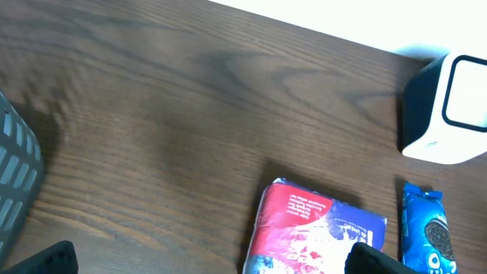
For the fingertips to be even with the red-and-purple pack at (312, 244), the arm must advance 14 cm.
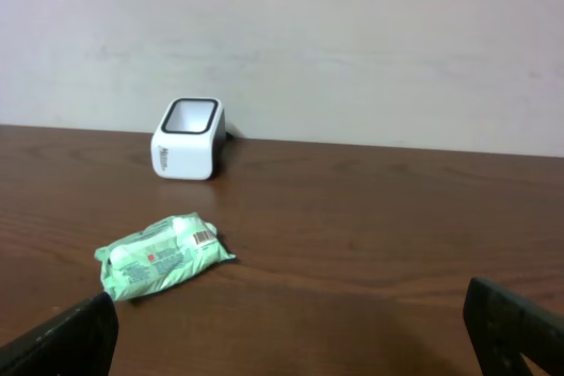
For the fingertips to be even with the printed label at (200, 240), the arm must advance 21 cm.
